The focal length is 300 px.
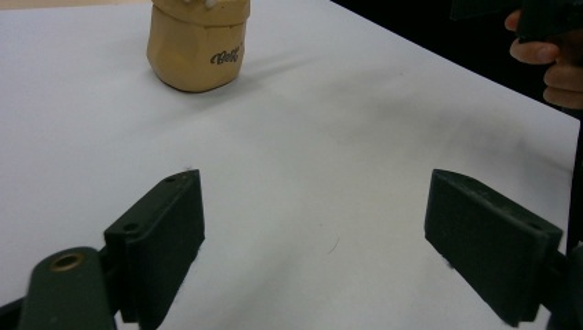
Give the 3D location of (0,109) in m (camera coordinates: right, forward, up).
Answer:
(-0.194, 0.198, 0.037)

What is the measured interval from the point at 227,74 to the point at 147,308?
0.771ft

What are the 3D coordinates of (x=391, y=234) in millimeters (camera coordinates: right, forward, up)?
(67, 201, -47)

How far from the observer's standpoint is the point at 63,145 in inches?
7.46

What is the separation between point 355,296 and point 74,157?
0.616ft

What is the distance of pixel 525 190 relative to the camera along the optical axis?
27.8 centimetres

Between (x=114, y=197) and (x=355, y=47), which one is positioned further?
(x=355, y=47)

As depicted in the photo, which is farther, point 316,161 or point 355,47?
point 355,47

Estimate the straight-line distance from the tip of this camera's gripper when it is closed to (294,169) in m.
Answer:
0.111

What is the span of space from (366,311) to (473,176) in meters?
0.186

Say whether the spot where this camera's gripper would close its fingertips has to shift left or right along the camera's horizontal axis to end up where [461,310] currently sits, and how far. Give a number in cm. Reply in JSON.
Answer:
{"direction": "right", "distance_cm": 8.9}

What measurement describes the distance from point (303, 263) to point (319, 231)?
26mm

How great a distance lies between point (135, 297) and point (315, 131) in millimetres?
216

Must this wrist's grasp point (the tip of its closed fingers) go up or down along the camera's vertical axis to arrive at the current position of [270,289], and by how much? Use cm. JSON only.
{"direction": "down", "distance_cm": 5.7}

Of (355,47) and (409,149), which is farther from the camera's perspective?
(355,47)

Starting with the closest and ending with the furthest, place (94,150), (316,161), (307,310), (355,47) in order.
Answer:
(307,310), (94,150), (316,161), (355,47)

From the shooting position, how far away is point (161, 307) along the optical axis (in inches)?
2.80

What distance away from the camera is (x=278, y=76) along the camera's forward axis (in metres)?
0.325

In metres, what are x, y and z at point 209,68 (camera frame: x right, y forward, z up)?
(-0.068, 0.249, 0.081)

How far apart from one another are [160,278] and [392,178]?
209mm

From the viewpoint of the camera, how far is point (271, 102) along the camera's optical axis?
0.931ft

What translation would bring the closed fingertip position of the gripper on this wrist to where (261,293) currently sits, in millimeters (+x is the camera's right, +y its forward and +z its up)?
(-25, 39, -58)

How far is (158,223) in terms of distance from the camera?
2.72 inches

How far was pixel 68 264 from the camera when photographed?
61 millimetres

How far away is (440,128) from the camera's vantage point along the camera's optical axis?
0.326m

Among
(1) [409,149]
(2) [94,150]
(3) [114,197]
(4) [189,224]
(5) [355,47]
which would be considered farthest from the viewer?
(5) [355,47]

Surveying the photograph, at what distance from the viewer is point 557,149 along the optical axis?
35.5 cm
